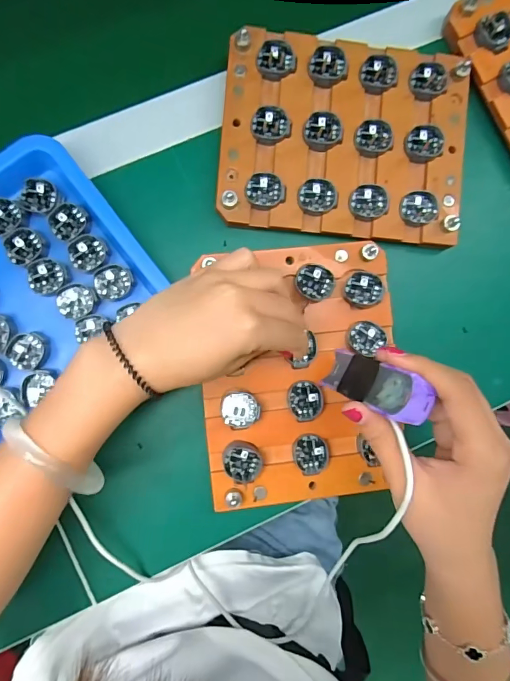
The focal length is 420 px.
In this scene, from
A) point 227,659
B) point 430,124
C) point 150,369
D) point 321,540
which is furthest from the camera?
point 321,540

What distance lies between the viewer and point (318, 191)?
0.317m

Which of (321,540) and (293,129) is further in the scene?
(321,540)

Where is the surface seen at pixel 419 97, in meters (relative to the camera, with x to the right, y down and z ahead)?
(0.128, -0.189, 0.328)

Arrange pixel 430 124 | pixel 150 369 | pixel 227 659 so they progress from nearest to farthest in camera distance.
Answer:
pixel 150 369, pixel 227 659, pixel 430 124

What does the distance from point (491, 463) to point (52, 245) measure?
314mm

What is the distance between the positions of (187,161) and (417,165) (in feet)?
0.589

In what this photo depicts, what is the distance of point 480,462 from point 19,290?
1.052 ft

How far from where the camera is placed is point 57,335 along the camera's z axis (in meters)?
0.313

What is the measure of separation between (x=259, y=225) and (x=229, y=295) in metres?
0.106

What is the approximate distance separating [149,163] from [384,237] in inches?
7.51

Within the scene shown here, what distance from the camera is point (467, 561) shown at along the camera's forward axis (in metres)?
0.239

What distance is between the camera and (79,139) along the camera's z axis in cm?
32.4

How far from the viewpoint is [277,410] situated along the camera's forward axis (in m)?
0.320

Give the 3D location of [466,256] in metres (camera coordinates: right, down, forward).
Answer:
(0.171, -0.068, 0.342)

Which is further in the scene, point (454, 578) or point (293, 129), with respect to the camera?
point (293, 129)

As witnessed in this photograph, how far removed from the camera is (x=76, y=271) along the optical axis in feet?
1.018

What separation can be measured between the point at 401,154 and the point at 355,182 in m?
0.043

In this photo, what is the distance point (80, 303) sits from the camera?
31.0 centimetres

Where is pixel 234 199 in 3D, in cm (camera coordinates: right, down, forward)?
(-1.5, -10.2, 30.6)

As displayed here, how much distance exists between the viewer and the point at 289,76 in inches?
12.63

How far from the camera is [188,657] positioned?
28.3 cm

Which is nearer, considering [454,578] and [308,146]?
[454,578]
